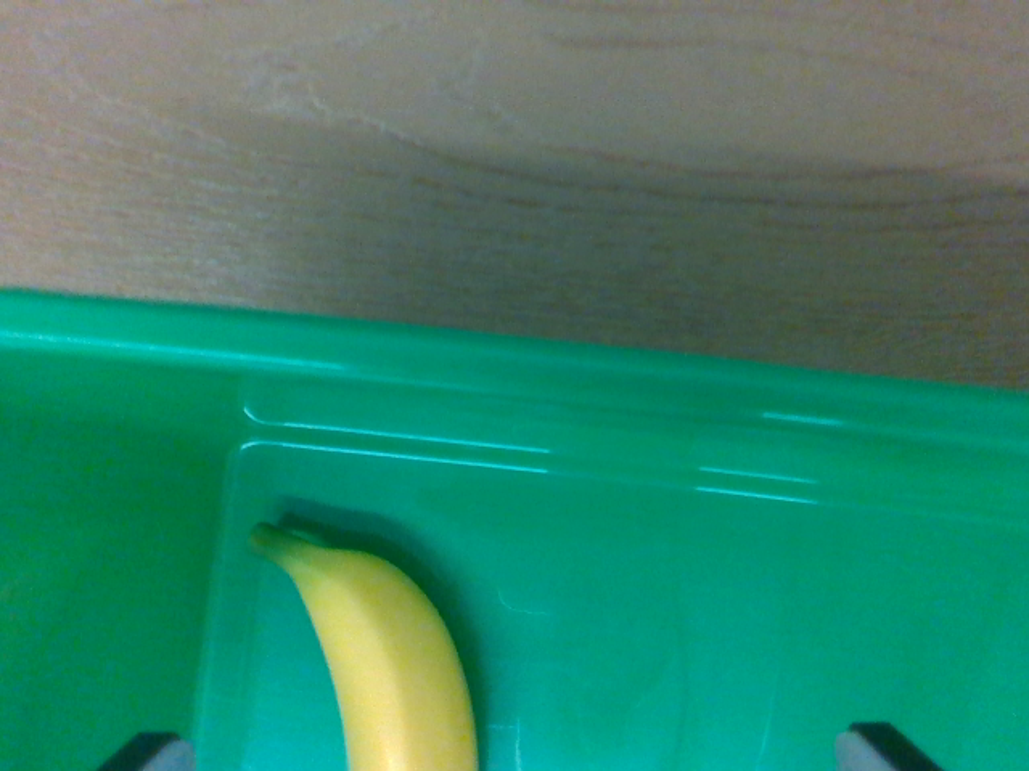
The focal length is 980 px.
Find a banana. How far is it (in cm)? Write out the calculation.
Pixel: (394, 659)
Edge pixels: (329, 664), (441, 616)
Span in pixels = sqrt((441 - 329)^2 + (664 - 616)^2) = 122 px
Physical span ≈ 3.6 cm
Distance = focal length * physical span / span in pixels = 980 * 3.6 / 122 = 28.9 cm
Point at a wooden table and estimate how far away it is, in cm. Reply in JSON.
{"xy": [515, 163], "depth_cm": 32.3}
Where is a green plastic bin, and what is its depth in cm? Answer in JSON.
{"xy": [643, 394], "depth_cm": 19.0}
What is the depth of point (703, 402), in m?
0.190
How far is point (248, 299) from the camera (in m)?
0.327
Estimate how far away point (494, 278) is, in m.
0.324
